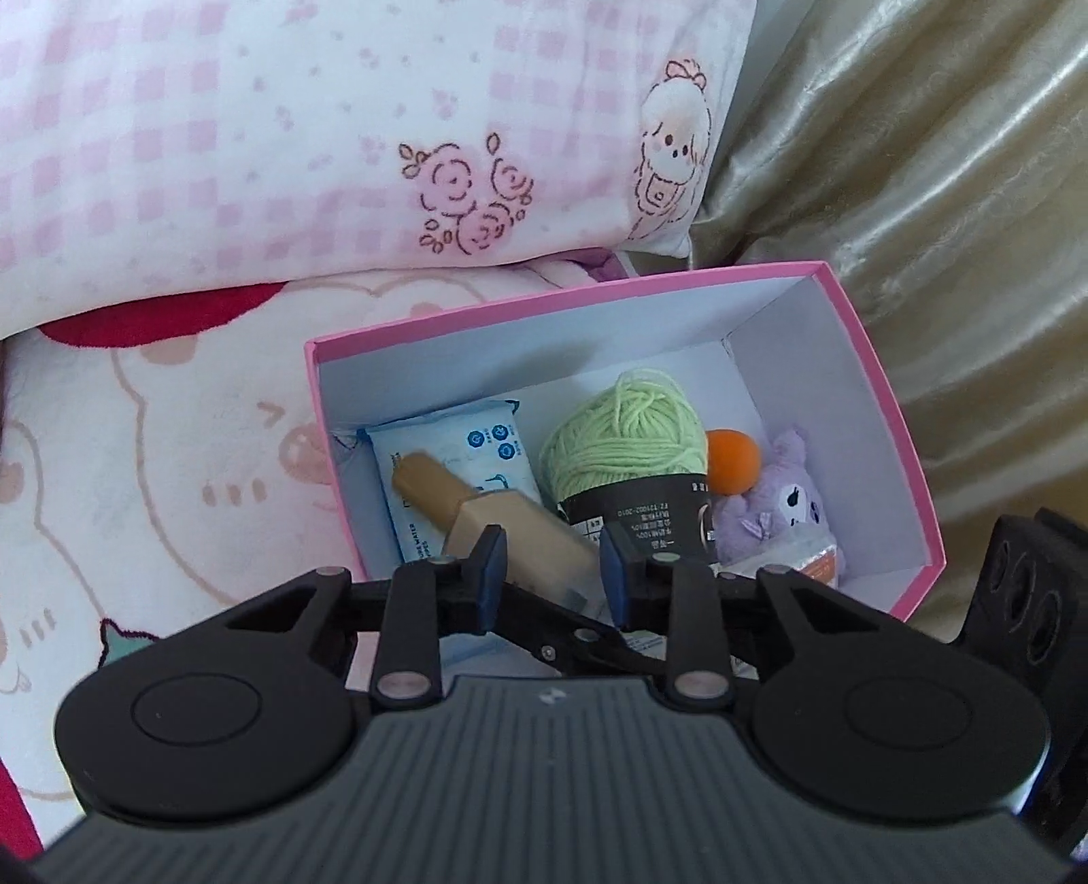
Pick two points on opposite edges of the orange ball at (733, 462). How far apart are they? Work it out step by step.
Physical size ≈ 3.9 cm
Opposite edges: (733, 430), (734, 495)
Size in the image = √((734 - 733)² + (495 - 430)²) = 65 px
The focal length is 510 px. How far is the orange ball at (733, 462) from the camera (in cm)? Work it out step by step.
Distance from the camera = focal length · physical size / size in the image = 510 · 3.9 / 65 = 30.6 cm
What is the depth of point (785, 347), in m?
0.313
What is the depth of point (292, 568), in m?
0.220
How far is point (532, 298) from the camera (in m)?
0.186
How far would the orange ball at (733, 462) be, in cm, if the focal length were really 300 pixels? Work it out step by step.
Distance from the camera = focal length · physical size / size in the image = 300 · 3.9 / 65 = 18.0 cm
